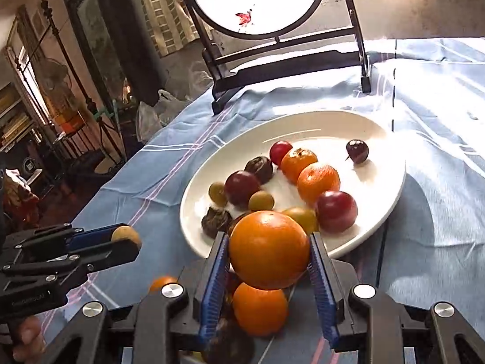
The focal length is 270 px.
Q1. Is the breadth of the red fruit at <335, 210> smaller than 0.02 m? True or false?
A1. False

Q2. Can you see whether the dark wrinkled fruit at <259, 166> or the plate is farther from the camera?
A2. dark wrinkled fruit

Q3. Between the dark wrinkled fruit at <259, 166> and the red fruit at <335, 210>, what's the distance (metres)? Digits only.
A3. 0.133

